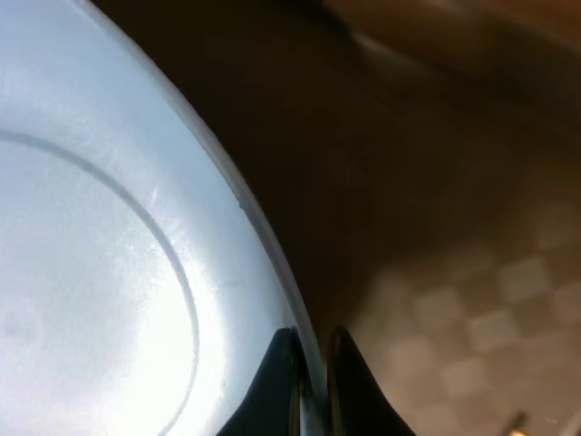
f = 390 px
How far away from the viewer does point (534, 79) sit? Round it. -> approx. 9 cm
Would you say point (567, 114) lies more than 5 cm from where the camera is? (Y/N) -> Y
which of point (82, 294) and point (392, 81) does the camera see from farther away -> point (82, 294)
Are the camera and point (266, 196) less than 9 cm apart? (Y/N) -> N
Tell me the distance between the camera and point (439, 402). Round it. -> approx. 12 cm
